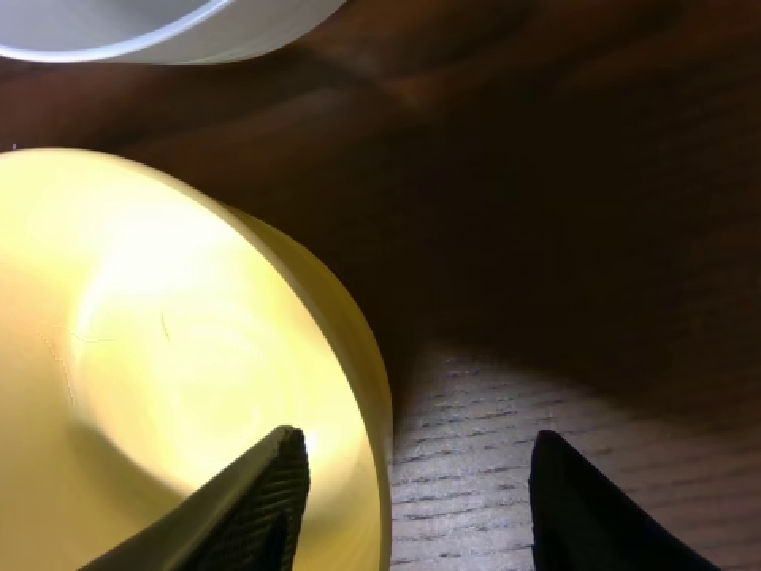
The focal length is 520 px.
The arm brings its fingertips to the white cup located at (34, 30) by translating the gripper 7.3 centimetres to the left, 7.5 centimetres up and 3.7 centimetres forward.
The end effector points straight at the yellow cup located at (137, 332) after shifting 7.2 centimetres to the left and 0.4 centimetres up.
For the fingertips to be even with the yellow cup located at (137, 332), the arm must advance 4.4 centimetres.
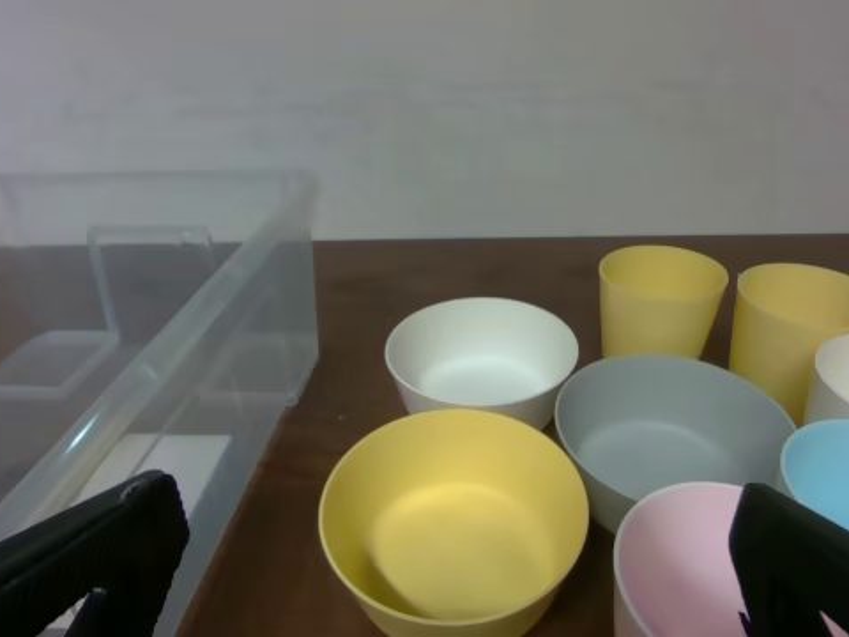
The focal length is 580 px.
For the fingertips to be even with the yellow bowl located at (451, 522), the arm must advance 15.2 centimetres.
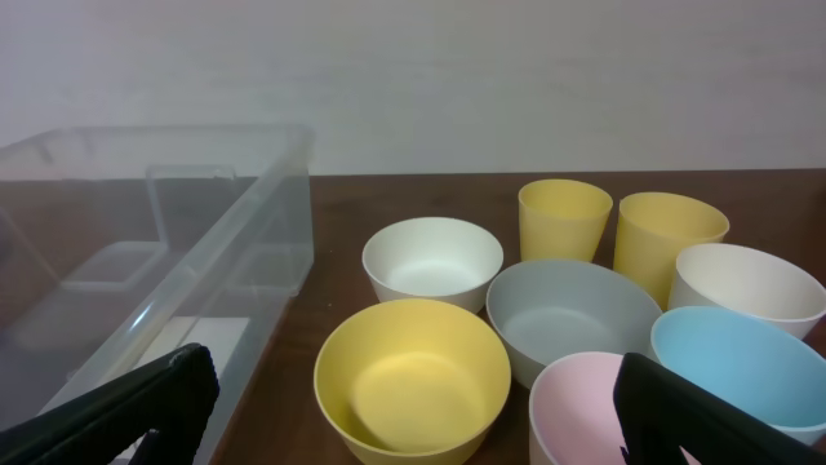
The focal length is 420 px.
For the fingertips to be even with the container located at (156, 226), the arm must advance 33.5 centimetres.
